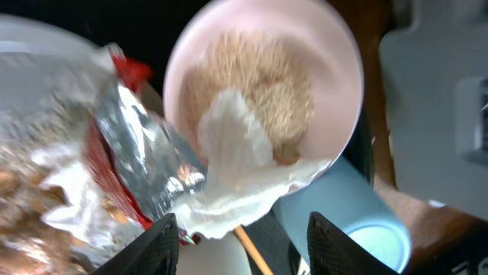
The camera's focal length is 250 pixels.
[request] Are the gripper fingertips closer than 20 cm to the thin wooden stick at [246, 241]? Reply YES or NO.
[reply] YES
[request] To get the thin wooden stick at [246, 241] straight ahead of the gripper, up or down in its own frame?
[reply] Down
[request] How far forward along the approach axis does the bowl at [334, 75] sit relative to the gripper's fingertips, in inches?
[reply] 4.0 in
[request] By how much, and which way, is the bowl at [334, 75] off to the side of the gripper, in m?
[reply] Right 0.062 m
